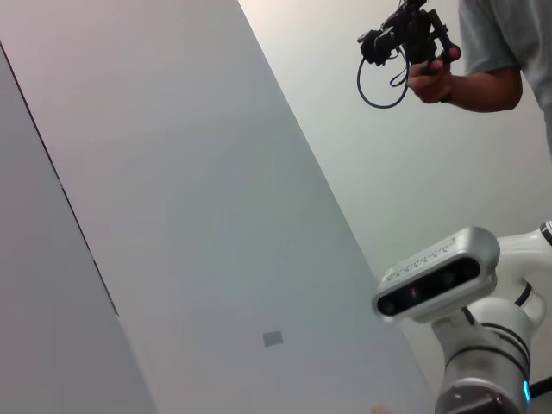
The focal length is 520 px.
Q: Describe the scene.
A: The tilted view shows large plain grey panels and a pale wall. A white robot arm with a silver camera is at the lower right, and above it a person in a grey shirt holds a black device with a looping cable.
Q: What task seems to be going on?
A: Possibly operating the robot with a handheld device
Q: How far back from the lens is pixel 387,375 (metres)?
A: approx. 0.860 metres
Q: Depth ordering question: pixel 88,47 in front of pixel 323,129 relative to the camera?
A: yes
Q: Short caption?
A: Robot arm with camera near a person holding a device
